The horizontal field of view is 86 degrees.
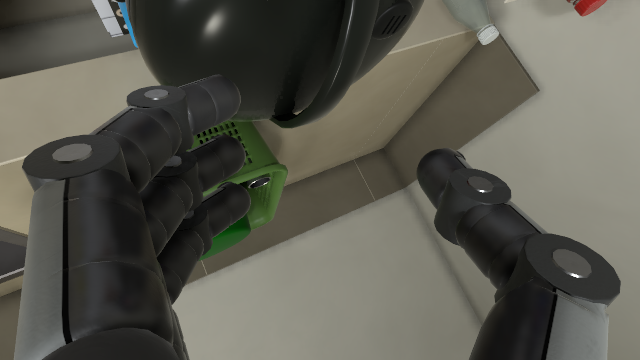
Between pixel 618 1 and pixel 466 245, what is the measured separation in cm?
66.0

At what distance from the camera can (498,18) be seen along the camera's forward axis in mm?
710

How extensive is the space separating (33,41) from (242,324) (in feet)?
3.842

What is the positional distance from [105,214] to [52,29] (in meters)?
1.533

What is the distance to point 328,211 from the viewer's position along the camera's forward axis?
116.0cm

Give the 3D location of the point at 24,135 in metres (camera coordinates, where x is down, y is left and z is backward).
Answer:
(-0.059, 0.394, -0.457)

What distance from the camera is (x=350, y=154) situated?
1.164 meters

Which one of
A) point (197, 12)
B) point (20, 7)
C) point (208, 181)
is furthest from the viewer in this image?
point (20, 7)

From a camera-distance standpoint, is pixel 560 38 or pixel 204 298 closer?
pixel 560 38

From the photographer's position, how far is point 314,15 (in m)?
0.261

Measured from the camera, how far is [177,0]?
22.3cm

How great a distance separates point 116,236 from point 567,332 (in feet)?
0.280

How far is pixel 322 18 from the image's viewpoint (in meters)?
0.267

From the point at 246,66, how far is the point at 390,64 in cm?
46.1

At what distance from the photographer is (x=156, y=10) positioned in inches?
9.10

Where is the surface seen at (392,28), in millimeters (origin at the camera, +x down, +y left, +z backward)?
(-142, -68, -321)

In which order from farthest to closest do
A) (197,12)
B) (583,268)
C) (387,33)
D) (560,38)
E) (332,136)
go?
(332,136), (560,38), (387,33), (197,12), (583,268)

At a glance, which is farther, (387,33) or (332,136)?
(332,136)

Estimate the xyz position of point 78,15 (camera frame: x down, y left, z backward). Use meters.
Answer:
(-0.588, 0.864, -1.226)

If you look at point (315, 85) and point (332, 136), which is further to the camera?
point (332, 136)

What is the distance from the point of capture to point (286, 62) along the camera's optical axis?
29.7 centimetres

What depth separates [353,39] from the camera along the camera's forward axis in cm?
26.0
